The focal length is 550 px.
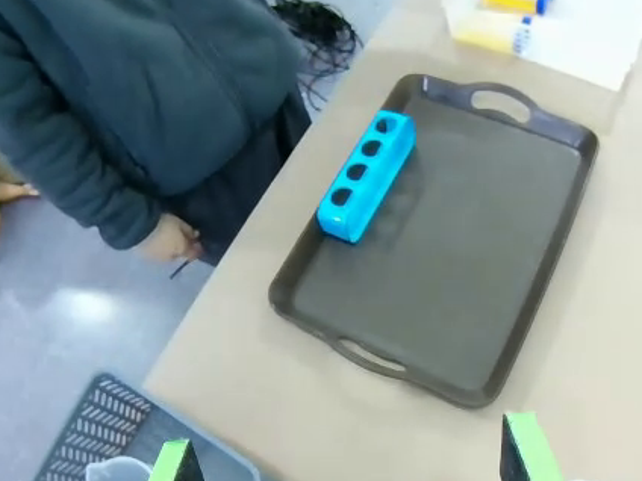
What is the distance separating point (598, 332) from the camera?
1.826 feet

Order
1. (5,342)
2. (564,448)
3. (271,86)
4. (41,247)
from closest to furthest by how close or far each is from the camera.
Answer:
1. (564,448)
2. (271,86)
3. (5,342)
4. (41,247)

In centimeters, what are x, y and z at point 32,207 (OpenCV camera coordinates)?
(-124.3, -16.1, 215.8)

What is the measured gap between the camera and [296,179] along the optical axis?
739 mm

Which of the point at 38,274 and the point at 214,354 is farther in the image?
the point at 38,274

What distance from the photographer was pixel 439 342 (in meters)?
0.590

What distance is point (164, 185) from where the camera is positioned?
75.3 cm

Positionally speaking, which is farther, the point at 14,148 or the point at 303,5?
the point at 303,5

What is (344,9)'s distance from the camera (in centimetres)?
224.0

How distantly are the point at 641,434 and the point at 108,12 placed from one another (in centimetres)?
74.0

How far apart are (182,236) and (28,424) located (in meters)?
1.349

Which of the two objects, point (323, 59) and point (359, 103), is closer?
point (359, 103)

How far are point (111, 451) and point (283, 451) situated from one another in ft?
0.682

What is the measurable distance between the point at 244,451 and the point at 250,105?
1.515 ft

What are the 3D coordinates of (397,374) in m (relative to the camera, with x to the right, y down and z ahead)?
(0.080, 0.138, 0.554)

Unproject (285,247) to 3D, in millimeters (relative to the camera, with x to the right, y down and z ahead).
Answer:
(-45, 8, 693)

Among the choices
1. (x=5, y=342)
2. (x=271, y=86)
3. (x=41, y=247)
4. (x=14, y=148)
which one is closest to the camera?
(x=14, y=148)

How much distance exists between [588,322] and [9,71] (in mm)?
707

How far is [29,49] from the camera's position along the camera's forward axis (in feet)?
1.760

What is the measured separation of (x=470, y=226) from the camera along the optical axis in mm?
646

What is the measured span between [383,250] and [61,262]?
170.5 centimetres

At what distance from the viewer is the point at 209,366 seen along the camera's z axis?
0.640 metres

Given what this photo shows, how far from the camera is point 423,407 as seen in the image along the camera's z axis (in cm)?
56.4
